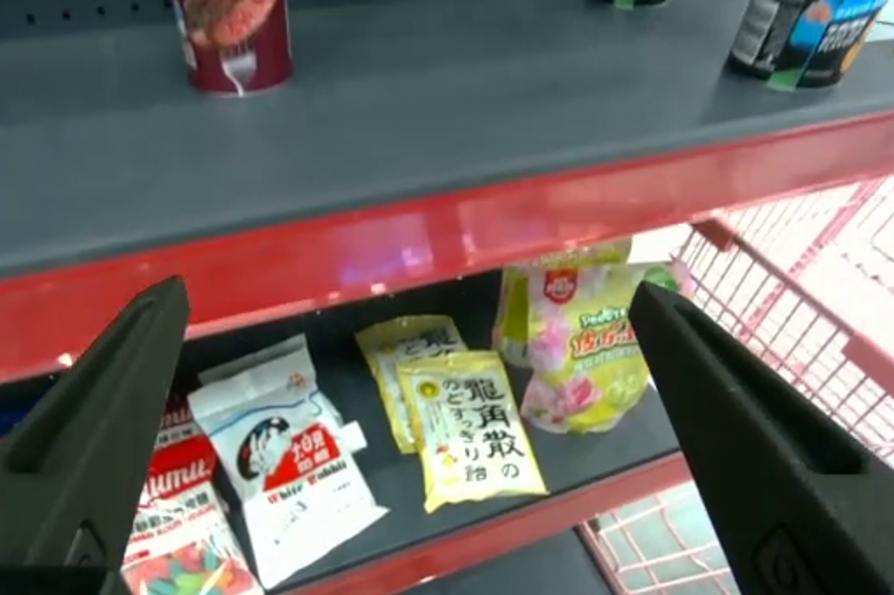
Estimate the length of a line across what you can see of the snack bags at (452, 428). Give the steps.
Actual span ≈ 12.6 cm
Edges: (414, 436), (519, 414)
Span in pixels = √((519 − 414)² + (436 − 414)²) = 107 px
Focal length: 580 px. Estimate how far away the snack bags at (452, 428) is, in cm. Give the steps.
Distance from the camera = focal length × actual span / span in pixels = 580 × 12.6 / 107 = 68.3 cm
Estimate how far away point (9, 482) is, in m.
0.075
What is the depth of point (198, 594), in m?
0.534
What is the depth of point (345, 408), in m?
0.684
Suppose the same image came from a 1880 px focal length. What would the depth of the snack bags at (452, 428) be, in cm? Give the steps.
Distance from the camera = focal length × actual span / span in pixels = 1880 × 12.6 / 107 = 221.4 cm
